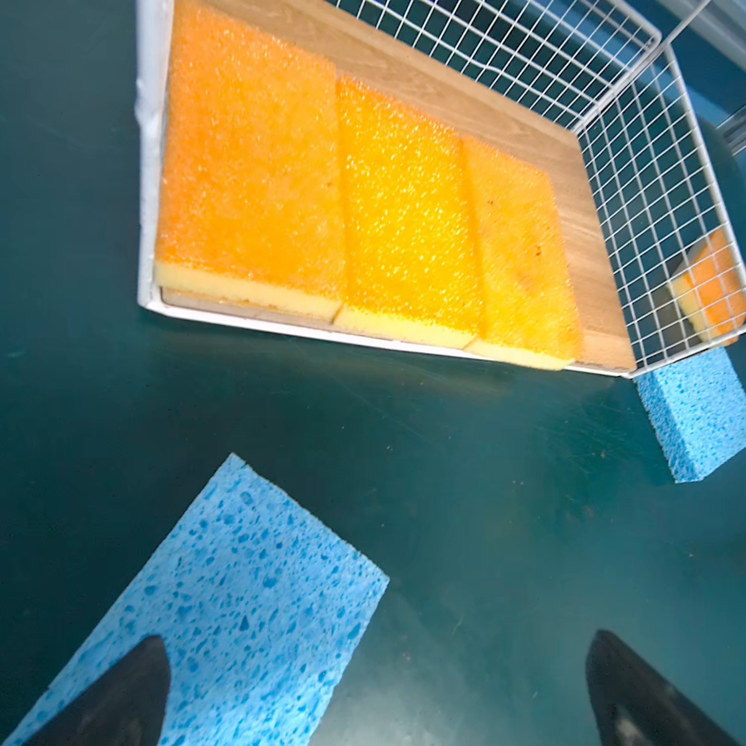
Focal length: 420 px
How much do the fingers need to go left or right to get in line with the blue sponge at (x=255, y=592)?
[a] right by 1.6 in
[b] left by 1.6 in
b
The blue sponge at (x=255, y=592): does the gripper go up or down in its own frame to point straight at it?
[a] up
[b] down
b
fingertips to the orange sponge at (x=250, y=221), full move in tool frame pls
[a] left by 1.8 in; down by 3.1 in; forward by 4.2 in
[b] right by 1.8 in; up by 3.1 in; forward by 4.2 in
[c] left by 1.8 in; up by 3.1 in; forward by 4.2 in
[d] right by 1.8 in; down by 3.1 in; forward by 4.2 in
c
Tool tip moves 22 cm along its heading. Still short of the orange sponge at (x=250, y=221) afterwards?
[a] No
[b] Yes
a
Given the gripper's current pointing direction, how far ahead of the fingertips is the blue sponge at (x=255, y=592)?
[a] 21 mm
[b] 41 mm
b
